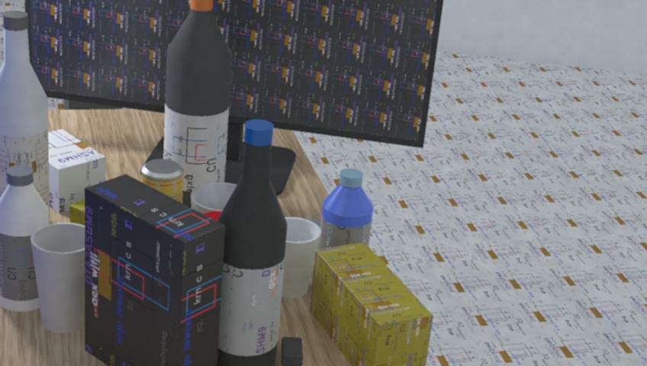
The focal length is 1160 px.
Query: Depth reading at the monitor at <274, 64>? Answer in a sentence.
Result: It's about 1.71 m away.
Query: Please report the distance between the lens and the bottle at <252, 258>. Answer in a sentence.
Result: It's roughly 1.22 m from the lens.
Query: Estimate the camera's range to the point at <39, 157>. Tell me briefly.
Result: About 1.50 m.
